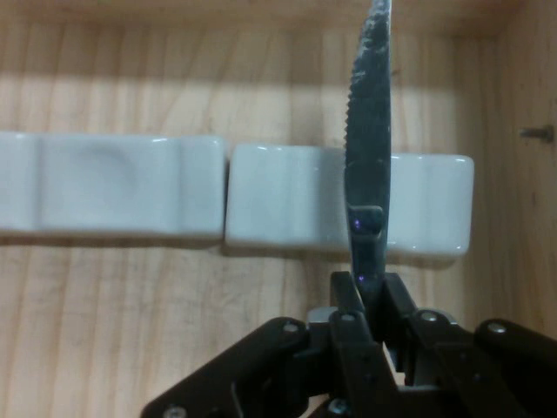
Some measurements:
Where along the depth axis is the drawer floor seen at (131, 305), counting from the camera in cm? Round it. 24 centimetres
Camera-to-metal table knife seen at (370, 131) range in cm? Round it. 18 centimetres
If you measured from the camera, how much farther would point (261, 259) be than point (300, 334) in cm? Round it. 11 centimetres
Find the depth of point (365, 160). Report lengths in cm. Round it. 18 centimetres
Along the viewing direction, how far away is point (1, 25) in cm? Round it. 27 centimetres
Depth reading at point (496, 222) in cm? Round it. 25 centimetres
quick q: point (110, 325) under 30 centimetres from the cam? Yes or no? yes
